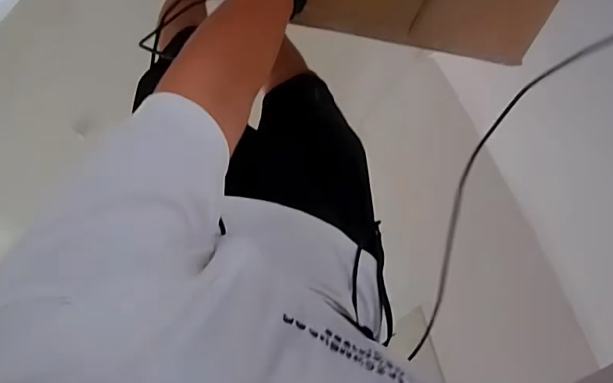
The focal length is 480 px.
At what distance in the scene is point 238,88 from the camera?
0.367 metres

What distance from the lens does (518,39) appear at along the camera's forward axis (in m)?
0.755

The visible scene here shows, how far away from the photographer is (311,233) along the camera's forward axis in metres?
0.555

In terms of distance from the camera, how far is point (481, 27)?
728 mm

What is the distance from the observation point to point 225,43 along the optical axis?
1.196 feet

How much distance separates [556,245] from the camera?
0.902 metres

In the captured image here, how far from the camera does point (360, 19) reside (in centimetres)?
68.1

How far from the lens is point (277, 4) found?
1.376 ft
